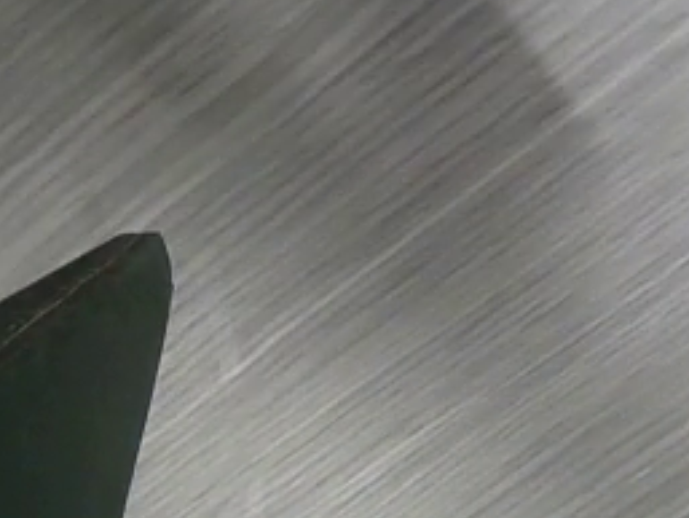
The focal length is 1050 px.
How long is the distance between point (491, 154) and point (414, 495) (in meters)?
0.074

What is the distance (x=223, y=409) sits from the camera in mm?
199

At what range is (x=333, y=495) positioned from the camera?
0.211m

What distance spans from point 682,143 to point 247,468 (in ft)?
0.331

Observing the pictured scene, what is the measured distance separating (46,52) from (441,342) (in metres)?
0.085

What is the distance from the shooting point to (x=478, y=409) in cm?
20.4

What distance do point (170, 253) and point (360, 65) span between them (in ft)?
0.151

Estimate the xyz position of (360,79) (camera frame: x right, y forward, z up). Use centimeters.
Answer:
(0.3, 17.0, 2.9)

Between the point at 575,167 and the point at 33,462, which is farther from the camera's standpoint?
the point at 575,167

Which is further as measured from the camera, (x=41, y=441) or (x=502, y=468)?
(x=502, y=468)

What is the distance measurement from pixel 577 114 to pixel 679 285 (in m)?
0.042

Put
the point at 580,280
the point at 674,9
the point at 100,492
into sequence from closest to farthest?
the point at 100,492 → the point at 674,9 → the point at 580,280

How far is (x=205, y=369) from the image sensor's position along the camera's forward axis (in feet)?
0.640

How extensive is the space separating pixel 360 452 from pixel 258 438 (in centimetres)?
2.0

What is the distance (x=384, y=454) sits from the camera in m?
0.207

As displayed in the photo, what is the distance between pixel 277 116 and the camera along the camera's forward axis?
0.172 metres

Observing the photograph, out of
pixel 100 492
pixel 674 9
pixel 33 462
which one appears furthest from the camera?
pixel 674 9

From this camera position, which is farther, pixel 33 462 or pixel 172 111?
pixel 172 111

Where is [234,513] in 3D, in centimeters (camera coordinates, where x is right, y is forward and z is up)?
(-2.1, 21.2, -4.9)

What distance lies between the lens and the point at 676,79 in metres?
0.173

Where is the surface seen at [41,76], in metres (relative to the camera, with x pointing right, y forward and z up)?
(-0.047, 0.167, 0.029)

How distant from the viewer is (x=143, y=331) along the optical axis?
0.147 m

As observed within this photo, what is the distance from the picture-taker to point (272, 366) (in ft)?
0.642
